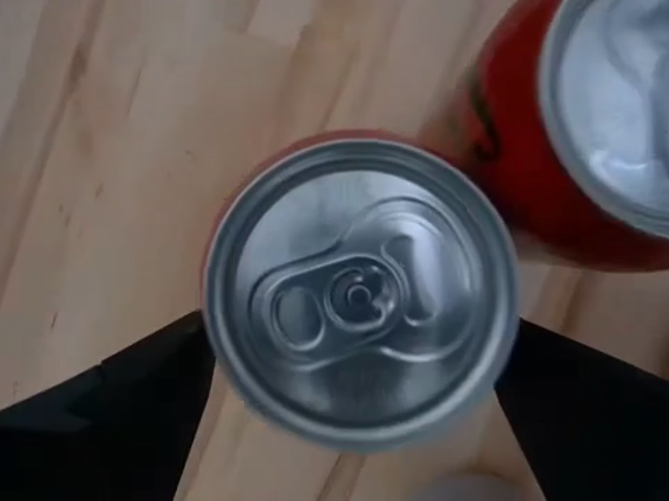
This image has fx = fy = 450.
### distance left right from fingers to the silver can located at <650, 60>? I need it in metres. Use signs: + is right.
0.043

